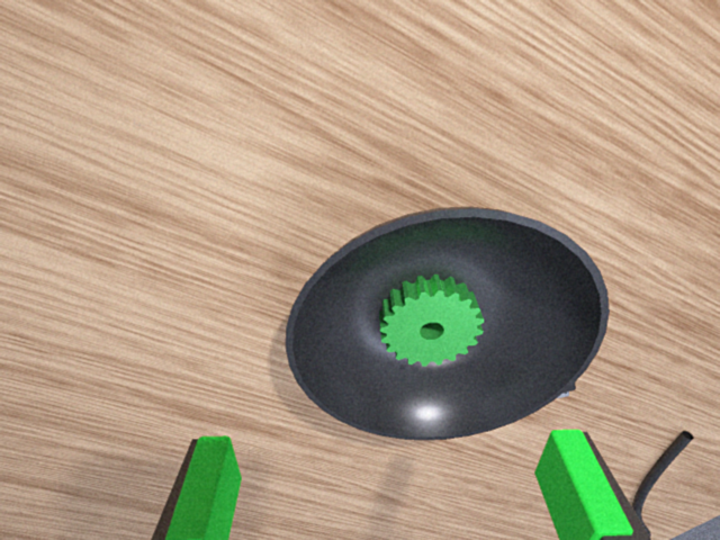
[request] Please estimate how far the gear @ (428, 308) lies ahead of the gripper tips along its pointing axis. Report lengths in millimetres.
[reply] 73
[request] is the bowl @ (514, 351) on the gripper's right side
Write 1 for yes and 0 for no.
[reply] 1
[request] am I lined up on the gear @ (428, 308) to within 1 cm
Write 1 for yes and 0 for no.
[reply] 0
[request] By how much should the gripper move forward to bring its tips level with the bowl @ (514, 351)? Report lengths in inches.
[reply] 3.1
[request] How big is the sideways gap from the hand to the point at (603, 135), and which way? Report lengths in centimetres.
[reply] right: 8.4
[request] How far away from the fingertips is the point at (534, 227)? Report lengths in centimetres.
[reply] 8.7
